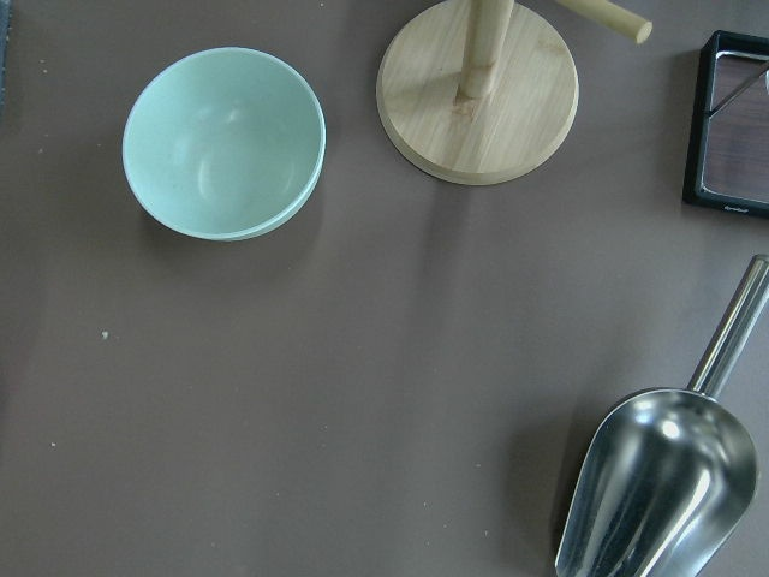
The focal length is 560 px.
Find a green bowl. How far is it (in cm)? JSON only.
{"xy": [225, 142], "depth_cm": 41.2}
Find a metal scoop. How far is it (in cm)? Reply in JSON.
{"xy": [661, 481], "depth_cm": 34.1}
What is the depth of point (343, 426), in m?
0.38
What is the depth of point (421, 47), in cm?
41.9
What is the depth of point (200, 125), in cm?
40.5
